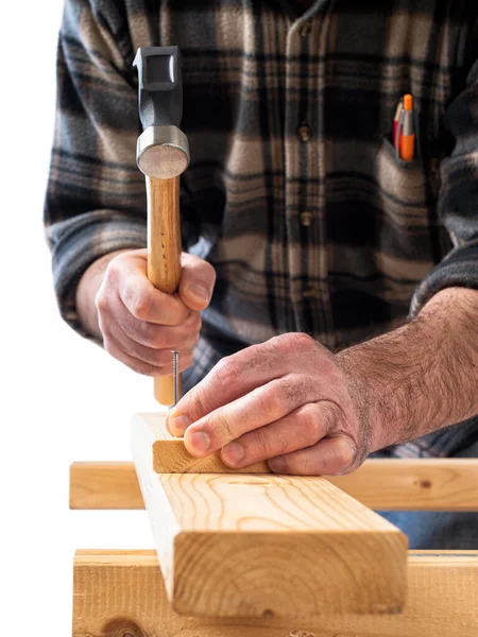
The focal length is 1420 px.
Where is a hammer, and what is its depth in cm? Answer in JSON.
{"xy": [161, 174], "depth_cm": 95.9}
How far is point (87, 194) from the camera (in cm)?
137.5
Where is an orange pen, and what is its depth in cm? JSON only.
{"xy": [408, 131], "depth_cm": 130.6}
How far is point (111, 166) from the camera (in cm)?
136.5
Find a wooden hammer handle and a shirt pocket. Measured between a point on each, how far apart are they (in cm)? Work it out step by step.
Wooden hammer handle: at (163, 255), depth ≈ 106.7 cm
Shirt pocket: at (406, 213), depth ≈ 133.2 cm
Offset in the image plane ≈ 22.0 cm
Depth offset = 133.2 − 106.7 = 26.5 cm
Total distance = √(offset in the image plane² + depth offset²) = √(22.0² + 26.5²) = 34.4 cm
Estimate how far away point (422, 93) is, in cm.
131.5
